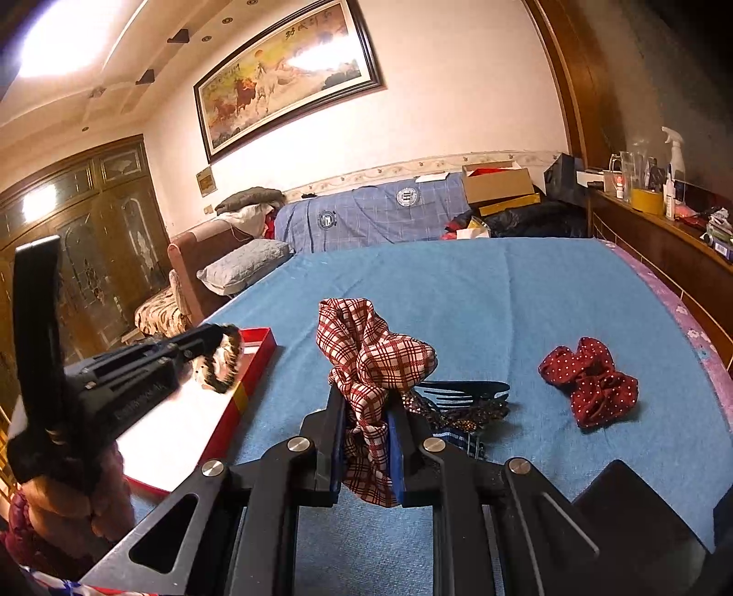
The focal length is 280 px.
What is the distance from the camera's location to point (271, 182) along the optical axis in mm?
2205

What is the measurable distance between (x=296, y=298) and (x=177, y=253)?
5.044 feet

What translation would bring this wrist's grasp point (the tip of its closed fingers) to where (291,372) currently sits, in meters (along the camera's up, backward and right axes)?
(-0.034, -0.201, -0.086)

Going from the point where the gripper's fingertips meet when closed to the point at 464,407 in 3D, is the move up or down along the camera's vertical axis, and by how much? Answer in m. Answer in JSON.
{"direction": "down", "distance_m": 0.034}

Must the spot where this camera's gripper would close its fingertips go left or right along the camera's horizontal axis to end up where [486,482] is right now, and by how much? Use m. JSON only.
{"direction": "right", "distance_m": 0.033}

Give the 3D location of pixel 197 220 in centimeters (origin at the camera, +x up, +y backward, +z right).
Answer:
(115.3, -284.4, -198.7)

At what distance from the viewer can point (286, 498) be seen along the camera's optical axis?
54 mm

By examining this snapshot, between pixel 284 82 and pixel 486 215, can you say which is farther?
pixel 284 82

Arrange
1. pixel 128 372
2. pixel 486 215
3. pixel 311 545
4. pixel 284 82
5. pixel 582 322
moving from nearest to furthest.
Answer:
pixel 128 372
pixel 311 545
pixel 582 322
pixel 486 215
pixel 284 82

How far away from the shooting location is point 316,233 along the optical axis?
6.237ft

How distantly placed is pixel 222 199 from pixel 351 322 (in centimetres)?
306.8

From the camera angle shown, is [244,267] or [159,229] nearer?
[244,267]

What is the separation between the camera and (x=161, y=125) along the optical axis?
226.2 centimetres

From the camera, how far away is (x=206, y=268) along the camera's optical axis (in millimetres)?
1683

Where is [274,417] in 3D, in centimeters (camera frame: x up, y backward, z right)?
(-10.7, -27.0, -9.0)

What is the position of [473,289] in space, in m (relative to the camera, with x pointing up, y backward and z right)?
(0.039, -0.410, 0.176)

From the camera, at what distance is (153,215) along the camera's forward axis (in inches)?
113.93

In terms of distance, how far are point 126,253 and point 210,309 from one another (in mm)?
2234

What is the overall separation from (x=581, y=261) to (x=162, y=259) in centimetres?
422.7

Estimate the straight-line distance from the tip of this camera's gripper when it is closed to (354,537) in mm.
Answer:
116

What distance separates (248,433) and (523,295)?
1.310 ft

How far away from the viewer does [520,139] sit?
1303 mm

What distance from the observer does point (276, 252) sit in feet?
6.205

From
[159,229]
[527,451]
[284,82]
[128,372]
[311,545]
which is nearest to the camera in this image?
[128,372]

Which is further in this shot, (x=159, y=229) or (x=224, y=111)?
(x=159, y=229)

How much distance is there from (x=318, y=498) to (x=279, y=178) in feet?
8.285

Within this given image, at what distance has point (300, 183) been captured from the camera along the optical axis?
211.1 centimetres
